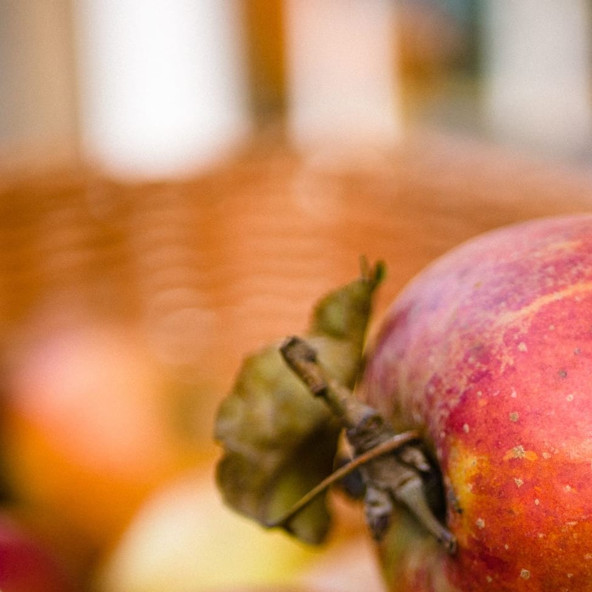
The actual distance between the green dried leaf at <291, 417> and the apple stem at <375, 446> is close to 21 millimeters.
End to end, the apple stem spans about 40 millimeters.
The depth of the apple stem is 235 millimeters.
The green dried leaf appears at a camera distance of 250 millimeters.
